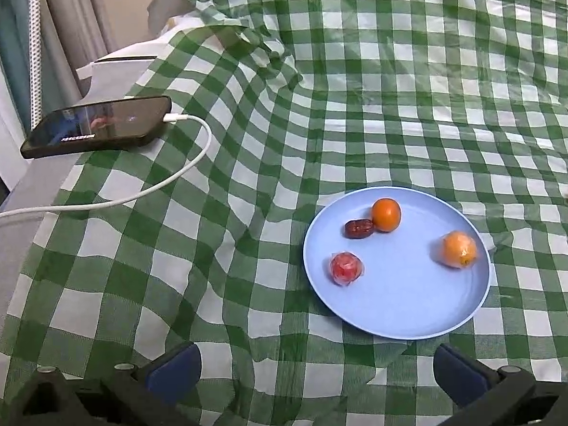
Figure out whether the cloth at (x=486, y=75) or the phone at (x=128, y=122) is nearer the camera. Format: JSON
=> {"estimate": "phone"}
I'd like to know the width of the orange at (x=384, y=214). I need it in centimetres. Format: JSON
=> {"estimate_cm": 3.3}
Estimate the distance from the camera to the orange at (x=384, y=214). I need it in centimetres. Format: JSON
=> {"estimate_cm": 38.5}
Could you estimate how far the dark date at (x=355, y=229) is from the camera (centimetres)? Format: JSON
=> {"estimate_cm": 38.8}
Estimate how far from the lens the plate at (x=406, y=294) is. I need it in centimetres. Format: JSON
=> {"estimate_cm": 35.3}
